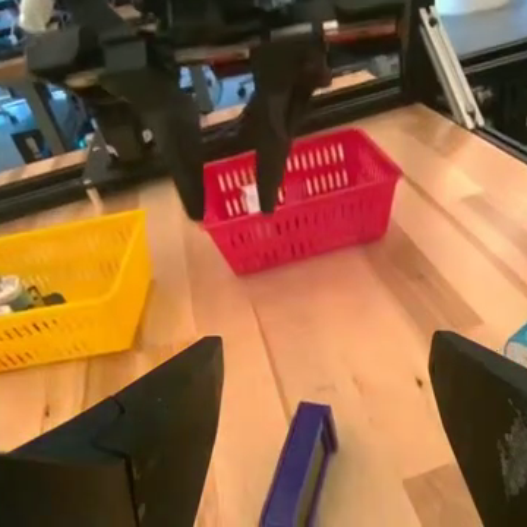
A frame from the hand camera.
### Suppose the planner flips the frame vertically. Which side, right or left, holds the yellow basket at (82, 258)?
left

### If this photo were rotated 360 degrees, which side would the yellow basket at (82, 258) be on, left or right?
left

